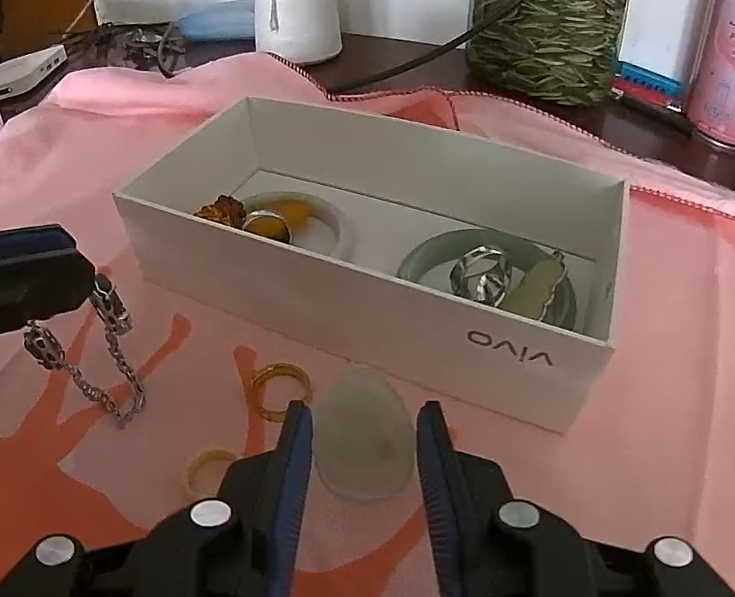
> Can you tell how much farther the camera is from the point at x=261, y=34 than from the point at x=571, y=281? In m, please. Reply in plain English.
The front-to-back separation from the point at x=571, y=281 back to the point at x=261, y=34 is 0.175m.
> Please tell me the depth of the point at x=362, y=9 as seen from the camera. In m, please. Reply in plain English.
The depth of the point at x=362, y=9 is 0.438m.
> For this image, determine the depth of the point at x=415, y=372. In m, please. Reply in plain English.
The point at x=415, y=372 has a depth from the camera of 0.167m.
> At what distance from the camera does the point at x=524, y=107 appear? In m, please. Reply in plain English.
The point at x=524, y=107 is at a depth of 0.292m.
